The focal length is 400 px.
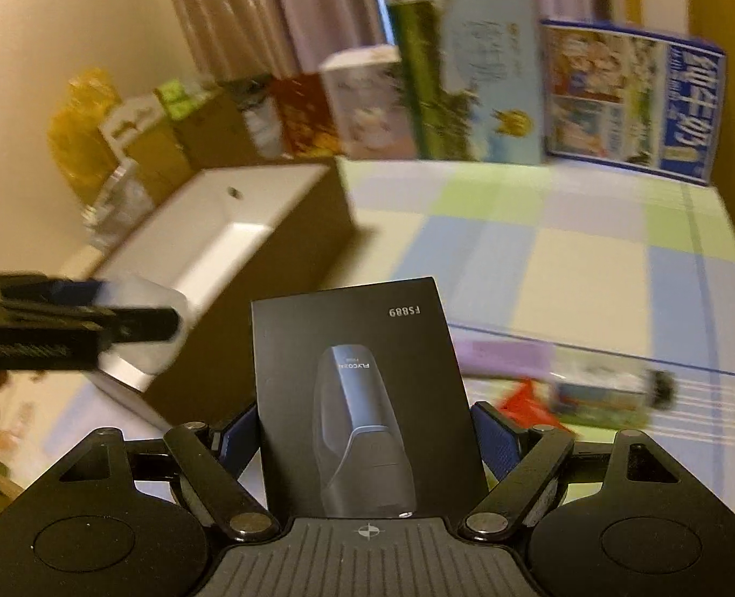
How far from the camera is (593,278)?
0.38 metres

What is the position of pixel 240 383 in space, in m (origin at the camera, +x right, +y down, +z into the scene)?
(-0.119, 0.078, 0.357)

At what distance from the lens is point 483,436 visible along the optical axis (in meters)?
0.12

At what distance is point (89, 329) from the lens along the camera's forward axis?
0.450 ft

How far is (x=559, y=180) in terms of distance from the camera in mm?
516

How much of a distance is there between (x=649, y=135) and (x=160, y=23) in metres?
2.01

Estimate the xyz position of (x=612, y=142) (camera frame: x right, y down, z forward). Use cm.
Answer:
(36.7, -23.8, 49.1)

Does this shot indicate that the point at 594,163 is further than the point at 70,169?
No

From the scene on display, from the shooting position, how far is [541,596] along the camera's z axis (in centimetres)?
3.9

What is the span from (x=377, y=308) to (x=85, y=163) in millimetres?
1613

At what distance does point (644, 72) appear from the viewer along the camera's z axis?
0.39 metres

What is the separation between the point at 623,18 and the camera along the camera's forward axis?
0.67 meters

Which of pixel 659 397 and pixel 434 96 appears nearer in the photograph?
pixel 659 397

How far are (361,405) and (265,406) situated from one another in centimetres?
3.2

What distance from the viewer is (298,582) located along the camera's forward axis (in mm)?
43

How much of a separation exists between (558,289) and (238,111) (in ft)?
4.50

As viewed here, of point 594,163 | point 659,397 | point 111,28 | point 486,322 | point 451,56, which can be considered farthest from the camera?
point 111,28

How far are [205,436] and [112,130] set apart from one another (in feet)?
5.11

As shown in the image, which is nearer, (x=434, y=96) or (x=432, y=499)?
(x=432, y=499)

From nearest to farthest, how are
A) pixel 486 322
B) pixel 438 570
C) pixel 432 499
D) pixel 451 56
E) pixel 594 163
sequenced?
pixel 438 570 < pixel 432 499 < pixel 486 322 < pixel 451 56 < pixel 594 163

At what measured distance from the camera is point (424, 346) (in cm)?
13.5

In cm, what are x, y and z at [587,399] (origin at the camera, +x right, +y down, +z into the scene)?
(16.4, 7.4, 26.2)

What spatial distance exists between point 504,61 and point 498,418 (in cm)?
51.5
